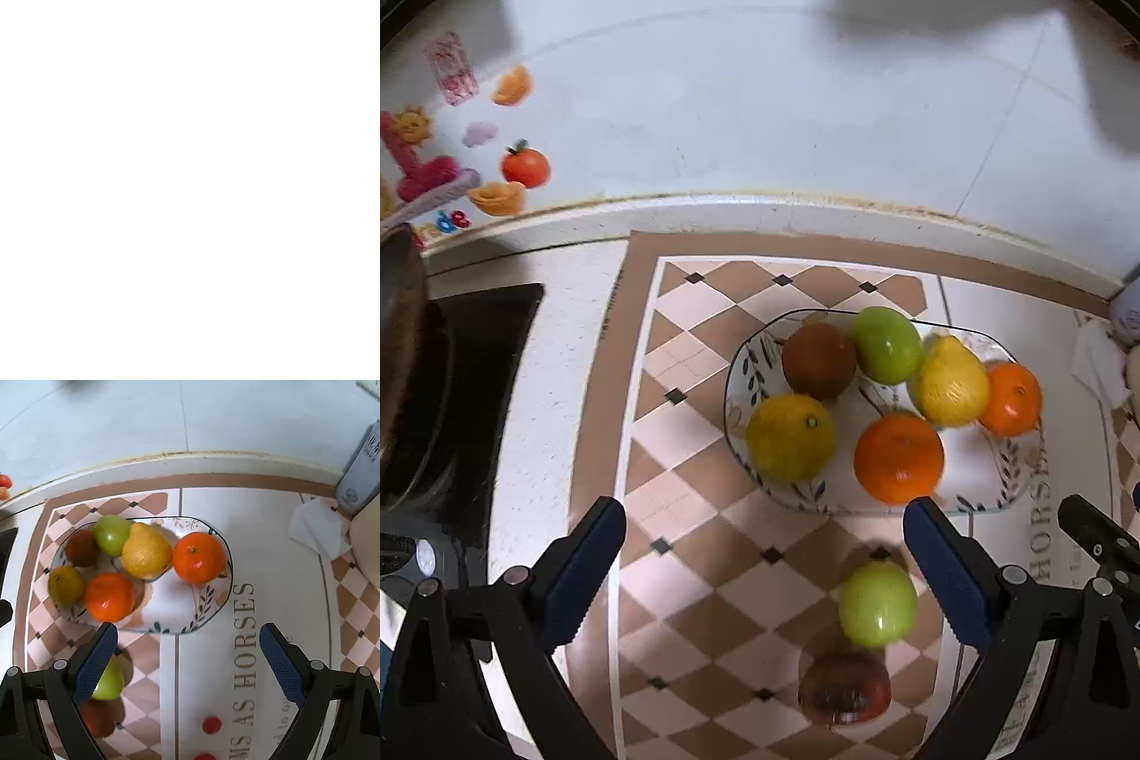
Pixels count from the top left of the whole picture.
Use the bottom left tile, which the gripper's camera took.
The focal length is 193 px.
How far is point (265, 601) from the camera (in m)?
0.25
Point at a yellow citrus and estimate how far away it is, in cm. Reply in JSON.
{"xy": [66, 584], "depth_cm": 21.6}
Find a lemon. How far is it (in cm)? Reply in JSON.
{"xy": [146, 551], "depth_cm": 21.3}
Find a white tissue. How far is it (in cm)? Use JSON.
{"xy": [318, 529], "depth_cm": 26.3}
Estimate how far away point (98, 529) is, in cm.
23.7
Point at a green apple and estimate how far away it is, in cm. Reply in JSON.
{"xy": [111, 534], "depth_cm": 23.3}
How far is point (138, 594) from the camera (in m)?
0.26
